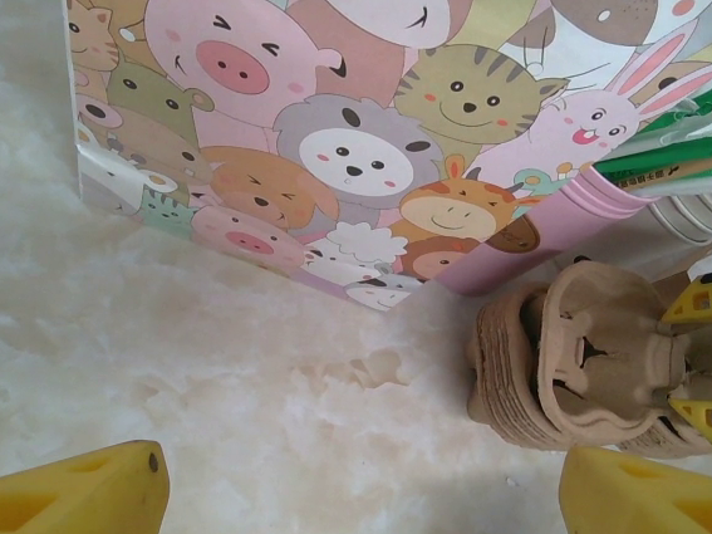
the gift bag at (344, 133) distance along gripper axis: 0.14m
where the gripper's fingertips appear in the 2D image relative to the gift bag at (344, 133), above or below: below
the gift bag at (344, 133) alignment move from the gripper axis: 0.01m left, then 0.04m up
